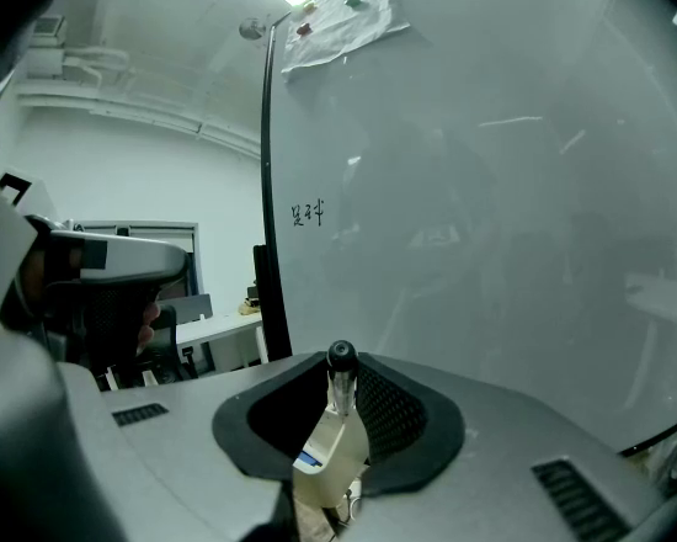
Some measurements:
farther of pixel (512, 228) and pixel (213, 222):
pixel (213, 222)
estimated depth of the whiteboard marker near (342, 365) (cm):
9.7
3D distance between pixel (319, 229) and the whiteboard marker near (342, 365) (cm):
14.3
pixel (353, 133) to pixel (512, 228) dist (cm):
17.1
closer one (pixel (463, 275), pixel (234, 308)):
pixel (463, 275)
